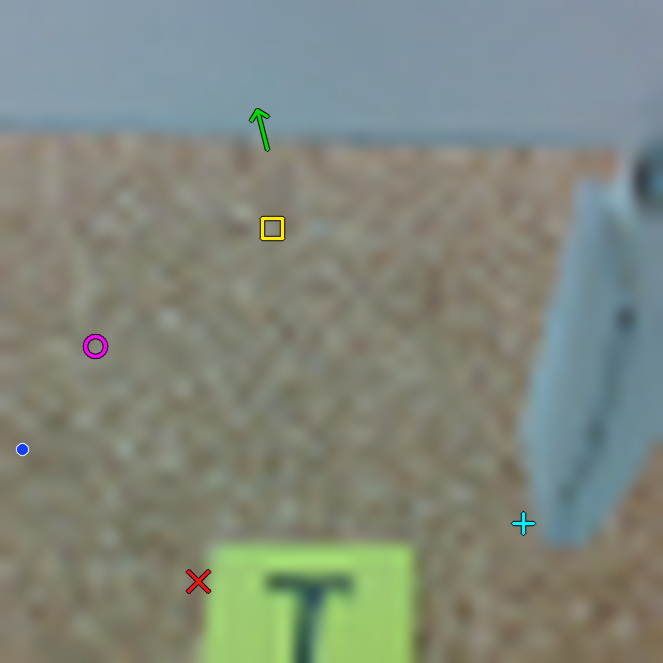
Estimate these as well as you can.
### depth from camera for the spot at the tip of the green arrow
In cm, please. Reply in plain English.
I'd estimate 39.9 centimetres.

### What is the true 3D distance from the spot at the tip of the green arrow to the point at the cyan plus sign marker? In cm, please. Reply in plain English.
Around 14.5 centimetres.

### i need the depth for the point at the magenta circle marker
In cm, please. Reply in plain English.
Estimated at 34.2 centimetres.

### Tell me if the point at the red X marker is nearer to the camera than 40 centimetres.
Yes.

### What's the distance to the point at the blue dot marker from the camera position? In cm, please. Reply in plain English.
31.9 centimetres.

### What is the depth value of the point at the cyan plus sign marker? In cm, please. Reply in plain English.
About 30.4 centimetres.

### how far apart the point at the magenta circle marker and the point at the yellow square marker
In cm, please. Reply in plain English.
That's roughly 5.5 centimetres.

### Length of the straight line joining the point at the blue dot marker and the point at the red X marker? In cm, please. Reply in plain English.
Around 5.2 centimetres.

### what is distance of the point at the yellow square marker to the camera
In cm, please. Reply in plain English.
The camera is 37.1 centimetres from the point at the yellow square marker.

